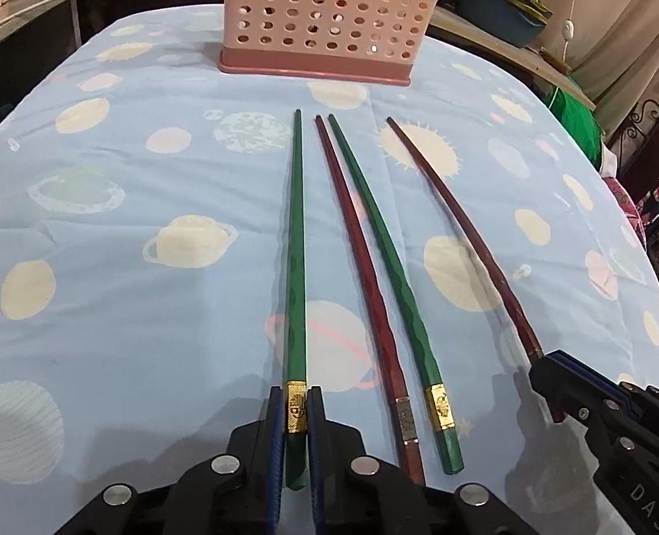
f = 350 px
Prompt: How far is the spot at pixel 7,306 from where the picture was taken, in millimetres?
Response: Approximately 117 millimetres.

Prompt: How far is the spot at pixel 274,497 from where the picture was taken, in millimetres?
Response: Approximately 63 millimetres.

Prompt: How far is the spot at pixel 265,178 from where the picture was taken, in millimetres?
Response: Approximately 197 millimetres.

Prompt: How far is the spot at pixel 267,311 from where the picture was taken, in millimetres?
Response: Approximately 150 millimetres.

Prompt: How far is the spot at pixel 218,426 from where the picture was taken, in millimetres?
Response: Approximately 118 millimetres.

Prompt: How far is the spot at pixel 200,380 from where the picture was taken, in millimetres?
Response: Approximately 127 millimetres.

